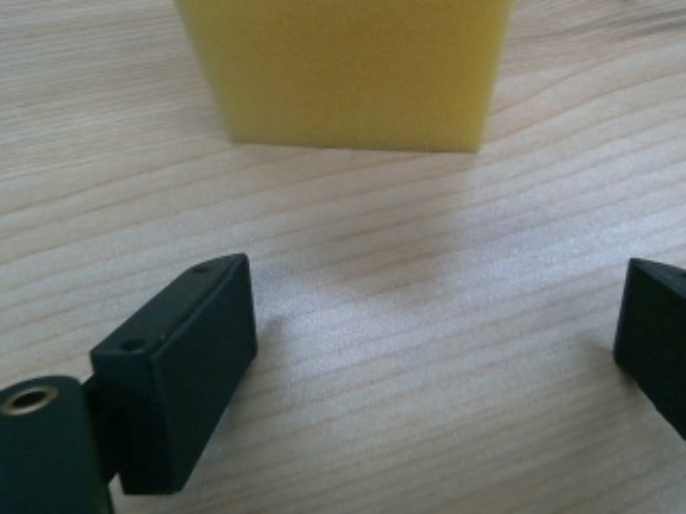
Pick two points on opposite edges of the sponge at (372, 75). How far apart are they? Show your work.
Physical span ≈ 6.7 cm
Opposite edges: (205, 75), (495, 75)
Span in pixels = 495 - 205 = 290 px
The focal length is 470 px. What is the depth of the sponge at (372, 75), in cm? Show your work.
Depth = focal length × physical span / span in pixels = 470 × 6.7 / 290 = 10.9 cm
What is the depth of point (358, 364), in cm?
10.2
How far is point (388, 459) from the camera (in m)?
0.09
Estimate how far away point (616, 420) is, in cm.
9.7
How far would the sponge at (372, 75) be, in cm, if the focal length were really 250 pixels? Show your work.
Depth = focal length × physical span / span in pixels = 250 × 6.7 / 290 = 5.8 cm
